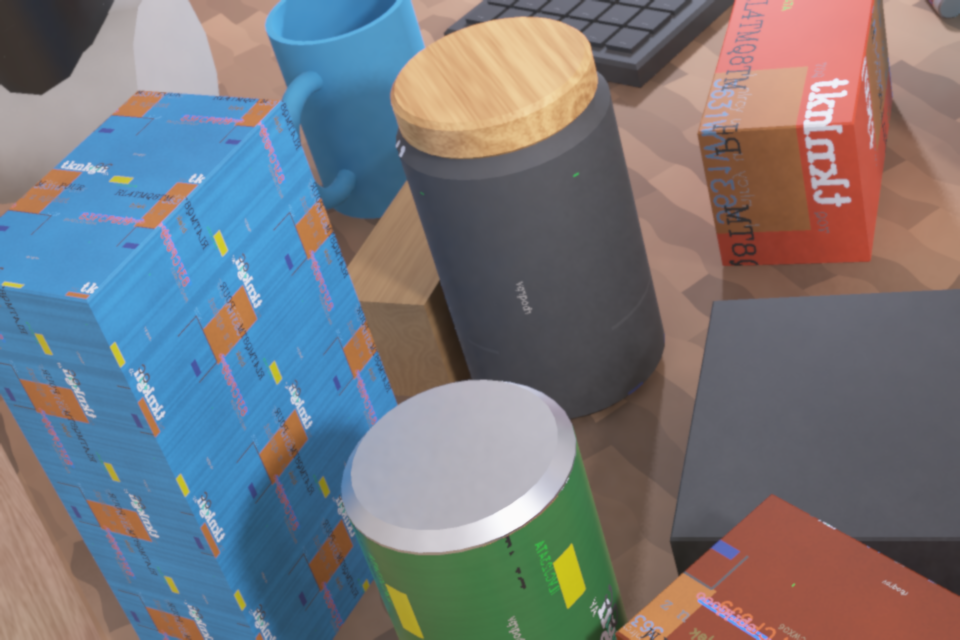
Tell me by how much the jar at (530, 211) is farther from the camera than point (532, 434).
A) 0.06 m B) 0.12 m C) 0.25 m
B)
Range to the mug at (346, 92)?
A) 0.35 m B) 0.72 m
B)
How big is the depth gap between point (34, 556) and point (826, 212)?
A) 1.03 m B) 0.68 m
A)
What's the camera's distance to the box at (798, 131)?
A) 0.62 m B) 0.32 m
A)
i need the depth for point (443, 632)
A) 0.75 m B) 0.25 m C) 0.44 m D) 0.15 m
C)
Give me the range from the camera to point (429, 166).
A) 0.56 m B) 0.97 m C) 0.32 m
A)
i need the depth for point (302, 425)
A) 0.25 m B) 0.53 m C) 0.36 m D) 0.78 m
B)
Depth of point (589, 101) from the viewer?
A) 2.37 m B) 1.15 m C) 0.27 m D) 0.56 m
D)
